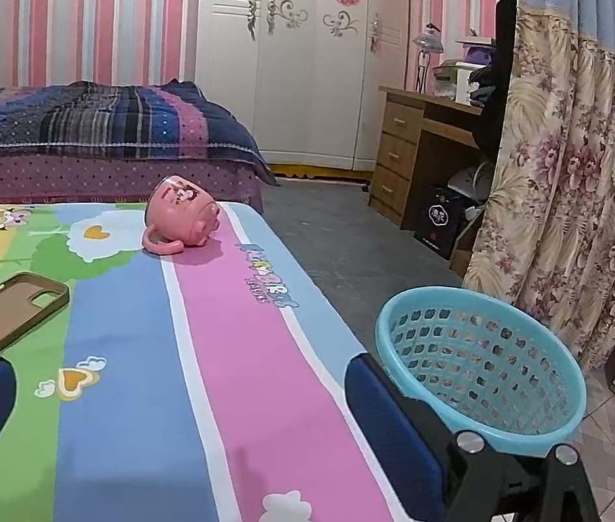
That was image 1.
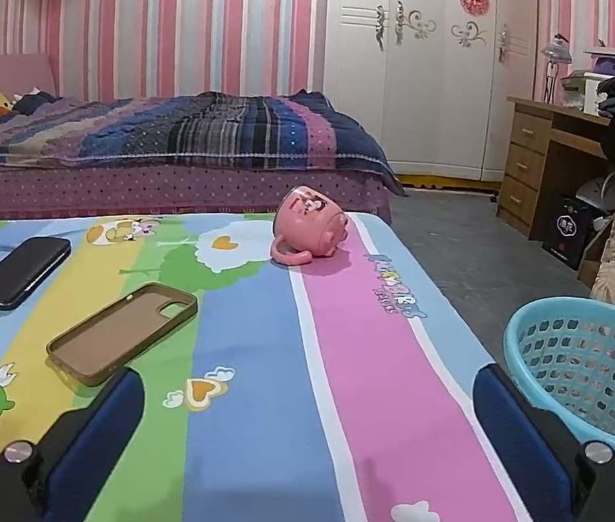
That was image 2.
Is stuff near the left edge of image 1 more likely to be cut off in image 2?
no
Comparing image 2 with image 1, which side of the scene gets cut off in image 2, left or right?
right
